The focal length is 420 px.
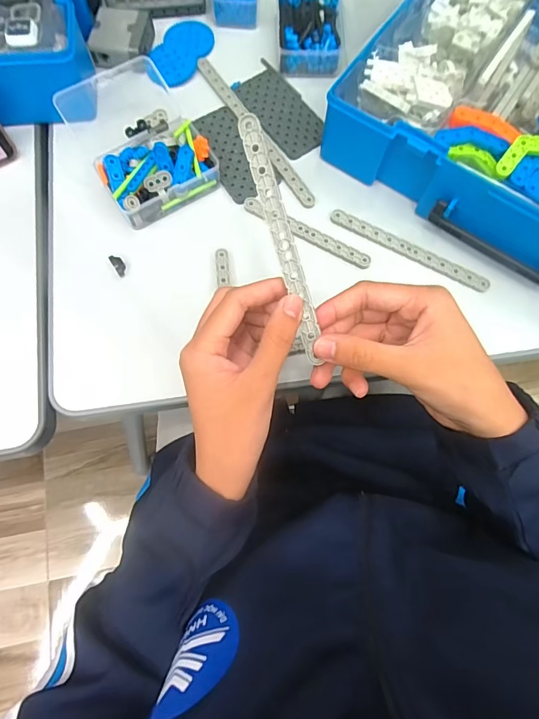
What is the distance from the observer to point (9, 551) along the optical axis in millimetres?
861

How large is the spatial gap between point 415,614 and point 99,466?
816mm

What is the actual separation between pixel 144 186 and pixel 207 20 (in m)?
0.23

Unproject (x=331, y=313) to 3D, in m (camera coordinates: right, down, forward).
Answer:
(0.039, -0.029, 0.263)

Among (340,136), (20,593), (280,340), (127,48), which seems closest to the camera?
(280,340)

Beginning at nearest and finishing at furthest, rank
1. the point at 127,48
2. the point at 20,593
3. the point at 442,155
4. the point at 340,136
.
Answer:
the point at 442,155, the point at 340,136, the point at 127,48, the point at 20,593

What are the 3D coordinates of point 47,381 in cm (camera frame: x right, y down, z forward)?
(-17.7, 1.8, 33.4)

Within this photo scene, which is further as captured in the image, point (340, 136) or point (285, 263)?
point (340, 136)

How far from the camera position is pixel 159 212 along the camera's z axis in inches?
14.53

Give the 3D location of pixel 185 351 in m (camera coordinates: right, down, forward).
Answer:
(-0.051, -0.005, 0.252)

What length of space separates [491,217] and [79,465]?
0.90 m

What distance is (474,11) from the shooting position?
14.94 inches

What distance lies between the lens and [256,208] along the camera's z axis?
1.245 feet

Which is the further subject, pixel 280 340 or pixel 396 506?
pixel 396 506

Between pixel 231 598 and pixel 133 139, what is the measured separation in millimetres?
370

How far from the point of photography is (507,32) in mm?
371

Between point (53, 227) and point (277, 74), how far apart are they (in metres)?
0.27

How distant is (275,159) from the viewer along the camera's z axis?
39.2 cm

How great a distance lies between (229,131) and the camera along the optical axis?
1.310 feet

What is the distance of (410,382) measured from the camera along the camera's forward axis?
24.2 cm

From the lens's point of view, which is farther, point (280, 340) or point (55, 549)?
point (55, 549)

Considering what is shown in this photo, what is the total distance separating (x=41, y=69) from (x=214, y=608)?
441 millimetres

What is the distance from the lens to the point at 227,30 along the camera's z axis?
435 millimetres
